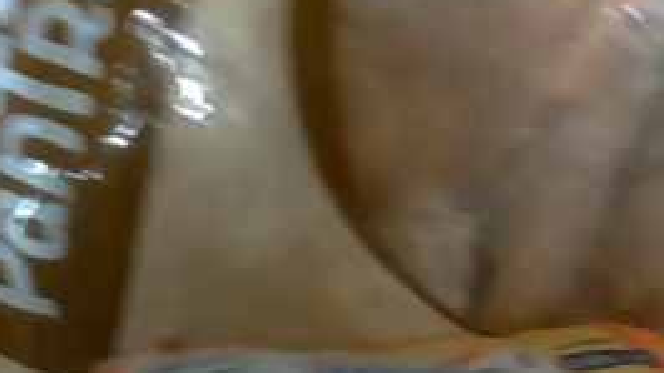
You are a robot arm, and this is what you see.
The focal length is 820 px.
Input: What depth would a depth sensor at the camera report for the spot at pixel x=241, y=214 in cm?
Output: 9.3
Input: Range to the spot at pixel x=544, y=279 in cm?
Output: 10.0
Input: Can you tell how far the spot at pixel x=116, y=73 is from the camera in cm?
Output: 9.1
